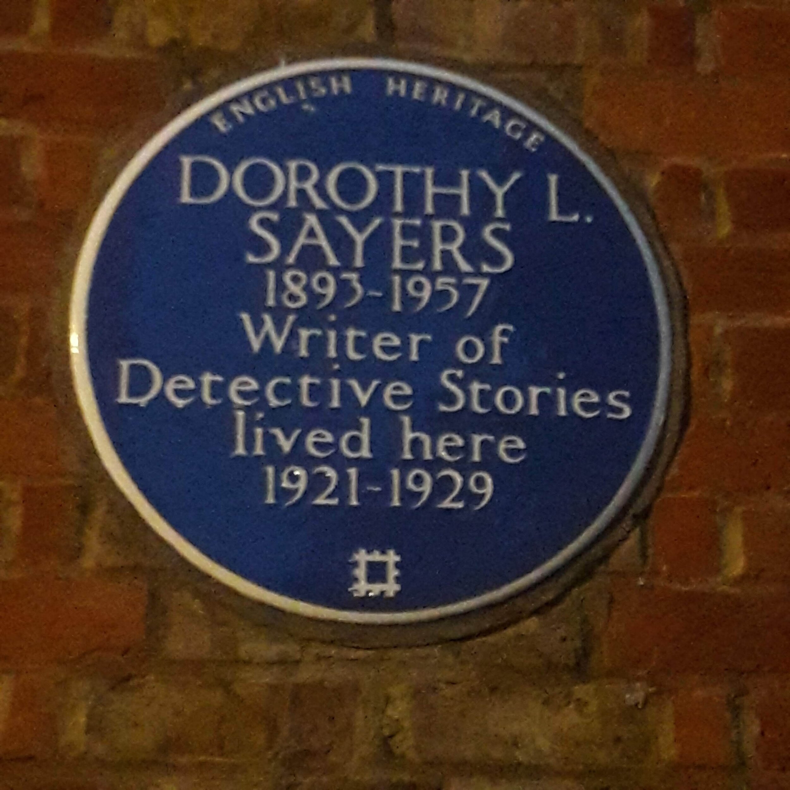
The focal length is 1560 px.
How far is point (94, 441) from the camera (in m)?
1.254
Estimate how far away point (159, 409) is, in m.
1.258
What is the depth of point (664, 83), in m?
1.356
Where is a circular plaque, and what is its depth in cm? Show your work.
Position in the image: (369, 343)
Endpoints: (80, 258), (663, 428)
Span in pixels = sqrt((663 - 80)^2 + (428 - 258)^2) = 607 px
True span: about 50.1 cm
Depth = focal length * true span / span in pixels = 1560 * 50.1 / 607 = 128.8 cm
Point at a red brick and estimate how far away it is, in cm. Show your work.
Position in the image: (528, 723)
Endpoints: (389, 723), (659, 725)
Span in pixels = sqrt((659 - 389)^2 + (725 - 723)^2) = 270 px
True span: about 21.5 cm
Depth = focal length * true span / span in pixels = 1560 * 21.5 / 270 = 124.2 cm
